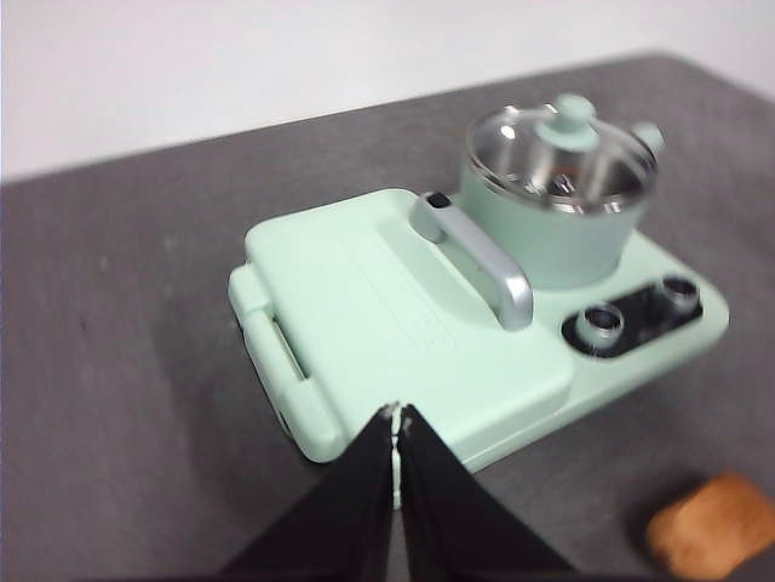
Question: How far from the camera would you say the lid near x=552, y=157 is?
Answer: 447 mm.

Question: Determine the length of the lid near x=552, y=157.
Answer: 158 mm.

